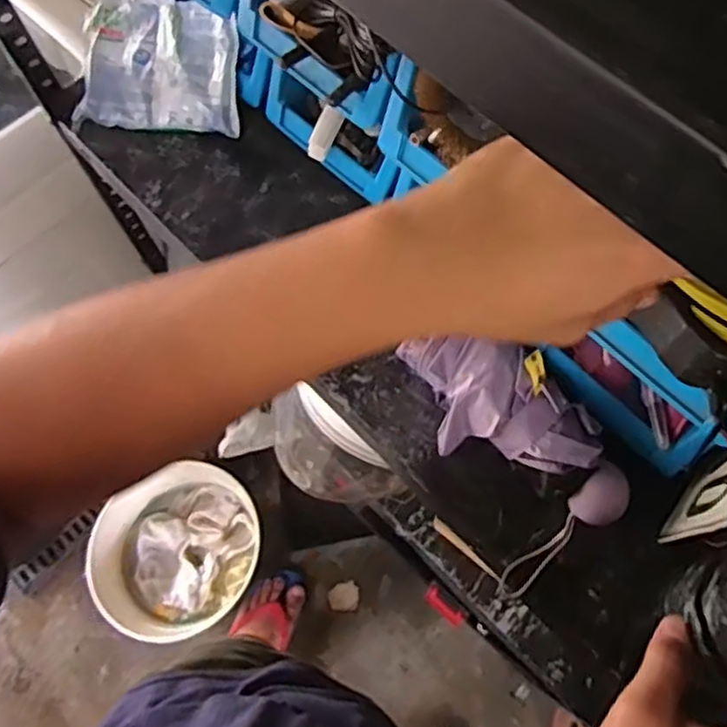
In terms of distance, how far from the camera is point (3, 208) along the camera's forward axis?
79.3 cm

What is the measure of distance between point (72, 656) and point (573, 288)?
1487 millimetres

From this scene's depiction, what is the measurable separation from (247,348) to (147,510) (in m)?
1.158

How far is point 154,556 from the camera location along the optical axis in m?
1.337

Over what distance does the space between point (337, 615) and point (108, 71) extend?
1.164 metres

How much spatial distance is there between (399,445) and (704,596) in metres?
0.215

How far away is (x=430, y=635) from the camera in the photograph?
56.93 inches

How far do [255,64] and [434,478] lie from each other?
0.363m

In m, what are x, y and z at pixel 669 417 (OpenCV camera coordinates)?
(0.206, 0.034, 0.463)

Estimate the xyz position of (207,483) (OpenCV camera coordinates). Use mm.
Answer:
(-285, 210, 1385)

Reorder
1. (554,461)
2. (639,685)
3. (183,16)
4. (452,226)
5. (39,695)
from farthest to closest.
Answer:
1. (39,695)
2. (183,16)
3. (554,461)
4. (639,685)
5. (452,226)

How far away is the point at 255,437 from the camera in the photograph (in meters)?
1.120

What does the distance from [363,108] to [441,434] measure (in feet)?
0.756

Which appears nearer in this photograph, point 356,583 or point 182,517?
point 182,517

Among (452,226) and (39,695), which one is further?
(39,695)

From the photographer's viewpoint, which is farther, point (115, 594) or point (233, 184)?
point (115, 594)

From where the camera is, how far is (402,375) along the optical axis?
0.529 meters

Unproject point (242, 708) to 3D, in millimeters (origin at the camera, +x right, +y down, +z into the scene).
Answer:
(-69, 200, 460)

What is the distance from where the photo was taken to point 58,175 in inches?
31.95

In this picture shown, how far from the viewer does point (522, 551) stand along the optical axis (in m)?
0.484

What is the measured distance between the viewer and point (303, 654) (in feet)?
4.807

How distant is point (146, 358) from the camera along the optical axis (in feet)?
0.950

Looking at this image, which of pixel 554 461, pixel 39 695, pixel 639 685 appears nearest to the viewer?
pixel 639 685
